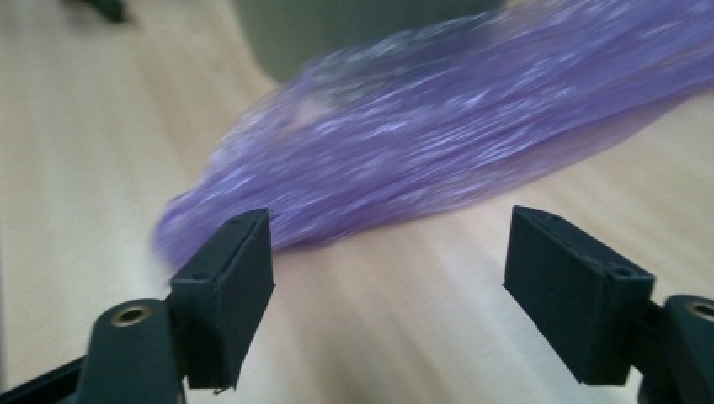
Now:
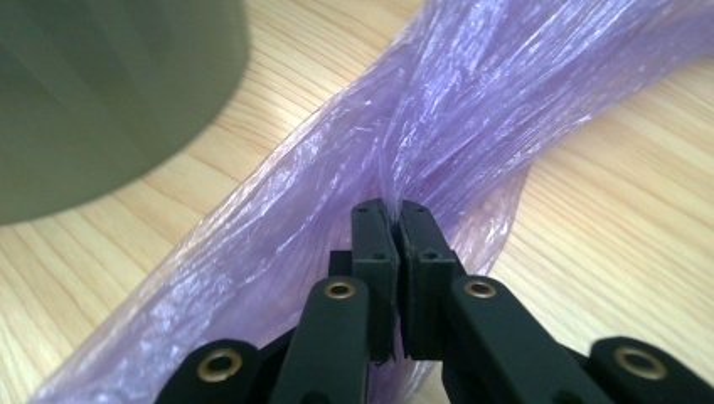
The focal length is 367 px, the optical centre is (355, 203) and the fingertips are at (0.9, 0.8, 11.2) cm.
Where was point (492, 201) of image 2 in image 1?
[659, 142]
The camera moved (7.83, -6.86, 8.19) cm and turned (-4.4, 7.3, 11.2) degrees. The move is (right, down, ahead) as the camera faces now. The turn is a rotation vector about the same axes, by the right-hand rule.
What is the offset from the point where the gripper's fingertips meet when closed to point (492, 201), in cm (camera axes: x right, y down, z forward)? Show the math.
Match in image 1: (659, 142)
Lens distortion: small
Without the rotation = (659, 142) rotated by (4.4, -7.3, -11.2) degrees = (574, 69)
Parallax in y = 69 - 201 = -132 px
Pixels from centre = 69 - 203 = -134 px
Depth = (focal length * move down - pixels from centre * move ahead) / parallax = (367 * (-6.86) - (-134) * 8.19) / (-132) = (-2517.62 - (-1097.46)) / (-132) = -1420.16 / (-132) = 10.8 cm
Right of the camera = (x - centre x) * depth / focal length = (492 - 355) * 10.8 / 367 = 4.0 cm
Down from the camera = (y - centre y) * depth / focal length = (201 - 203) * 10.8 / 367 = -0.1 cm
From the fingertips = (right, down, depth) - fingertips = (4.0, -0.1, 10.8) - (0.9, 0.8, 11.2) = (3.1, -0.9, -0.4) cm
Between the fingers? maybe
